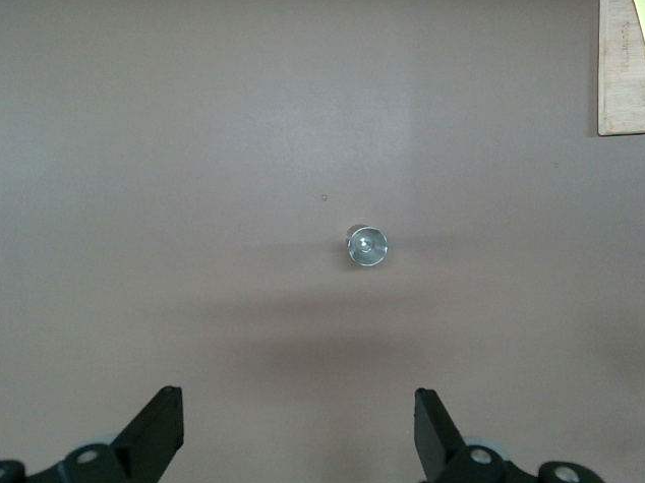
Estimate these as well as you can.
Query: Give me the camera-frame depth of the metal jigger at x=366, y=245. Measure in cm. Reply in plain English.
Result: The z-distance from the camera to the metal jigger at x=366, y=245 is 49.9 centimeters.
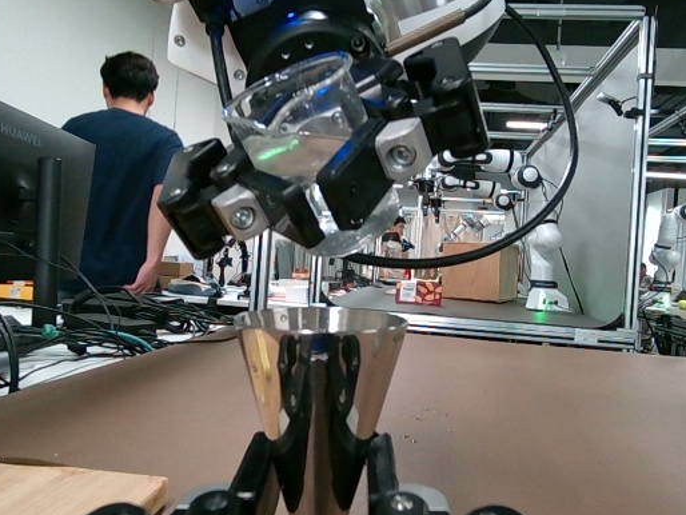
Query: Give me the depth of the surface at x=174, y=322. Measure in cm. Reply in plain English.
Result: The z-distance from the camera to the surface at x=174, y=322 is 120.5 centimeters.
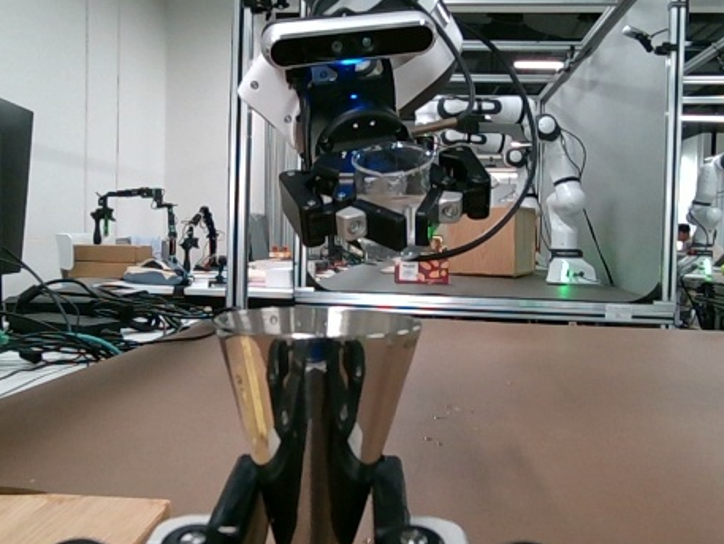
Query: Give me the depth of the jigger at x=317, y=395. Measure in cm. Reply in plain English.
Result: The z-distance from the camera to the jigger at x=317, y=395 is 11.8 centimeters.
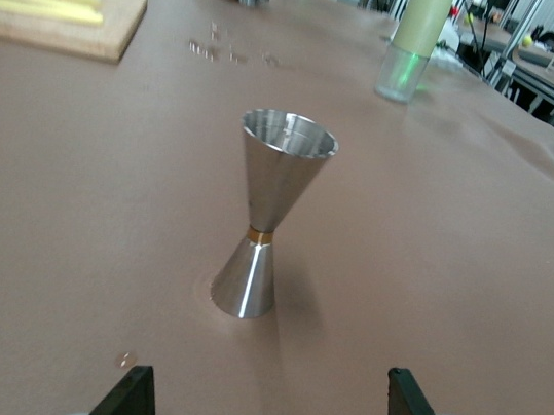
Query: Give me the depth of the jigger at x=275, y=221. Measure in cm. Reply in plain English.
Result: The z-distance from the camera to the jigger at x=275, y=221 is 21.4 centimeters.
